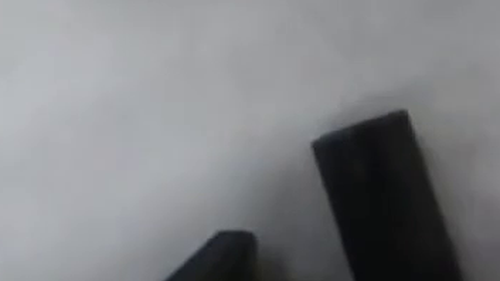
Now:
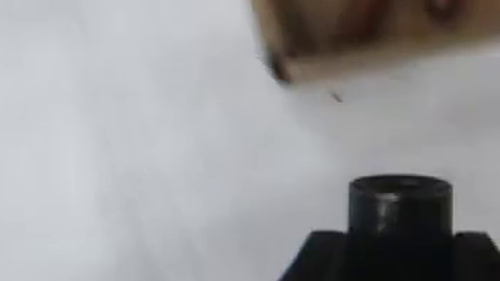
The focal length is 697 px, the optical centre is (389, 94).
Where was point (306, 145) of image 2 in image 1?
out of view
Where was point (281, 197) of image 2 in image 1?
[10, 75]
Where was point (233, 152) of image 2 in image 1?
out of view
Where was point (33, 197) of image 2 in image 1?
out of view
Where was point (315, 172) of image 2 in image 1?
[68, 25]
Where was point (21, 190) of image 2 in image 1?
out of view
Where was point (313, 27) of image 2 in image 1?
out of view
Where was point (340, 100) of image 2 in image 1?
out of view
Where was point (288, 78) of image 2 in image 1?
out of view
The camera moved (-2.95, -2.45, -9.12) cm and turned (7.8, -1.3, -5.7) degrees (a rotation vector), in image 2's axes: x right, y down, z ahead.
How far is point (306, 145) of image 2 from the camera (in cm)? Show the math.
In image 1: out of view, so can't triangulate
Estimated depth ≈ 21.6 cm
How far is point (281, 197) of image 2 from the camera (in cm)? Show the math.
In image 1: (10, 75)
Lens distortion: too large to triangulate
Estimated depth ≈ 21.4 cm
